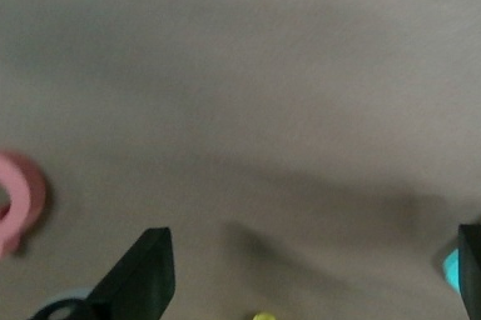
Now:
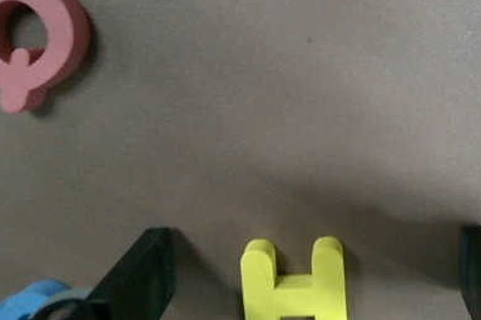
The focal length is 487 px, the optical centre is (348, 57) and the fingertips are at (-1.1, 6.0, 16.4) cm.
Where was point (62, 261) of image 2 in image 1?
out of view
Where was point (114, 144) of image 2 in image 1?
[80, 267]
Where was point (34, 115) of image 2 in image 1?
[12, 257]
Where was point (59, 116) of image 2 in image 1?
[32, 253]
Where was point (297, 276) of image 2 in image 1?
out of view
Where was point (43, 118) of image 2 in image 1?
[19, 257]
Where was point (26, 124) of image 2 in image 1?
[6, 266]
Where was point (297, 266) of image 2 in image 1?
out of view
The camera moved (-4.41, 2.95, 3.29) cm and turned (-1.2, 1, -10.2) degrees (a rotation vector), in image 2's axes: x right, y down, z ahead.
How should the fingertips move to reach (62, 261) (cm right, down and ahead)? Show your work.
Same point in image 1: out of view, so can't triangulate
Depth ≈ 14.7 cm
Right of the camera ≈ -8.8 cm
Down from the camera ≈ 6.3 cm
From the fingertips = (right, down, depth) - fingertips = (-8.8, 6.3, 14.7) - (-1.1, 6.0, 16.4) = (-7.7, 0.3, -1.7) cm
If I closed now, would that point be between the fingertips? no
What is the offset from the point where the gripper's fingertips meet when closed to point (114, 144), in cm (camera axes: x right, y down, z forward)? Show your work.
Same point in image 1: (80, 267)
Lens distortion: small
With the camera's turn undone = (80, 267) rotated by (1.2, -1, 10.2) degrees = (39, 206)
Shift in x = 39 - 114 = -75 px
Pixels from centre = 39 - 348 = -309 px
Depth = (focal length * move right - pixels from centre * move ahead) / shift = (487 * (-4.41) - (-309) * 3.29) / (-75) = (-2147.67 - (-1016.61)) / (-75) = -1131.06 / (-75) = 15.1 cm
Right of the camera = (x - centre x) * depth / focal length = (114 - 348) * 15.1 / 487 = -7.3 cm
Down from the camera = (y - centre y) * depth / focal length = (144 - 57) * 15.1 / 487 = 2.7 cm
From the fingertips = (right, down, depth) - fingertips = (-7.3, 2.7, 15.1) - (-1.1, 6.0, 16.4) = (-6.2, -3.3, -1.3) cm
If I closed now, would that point be between the fingertips? no
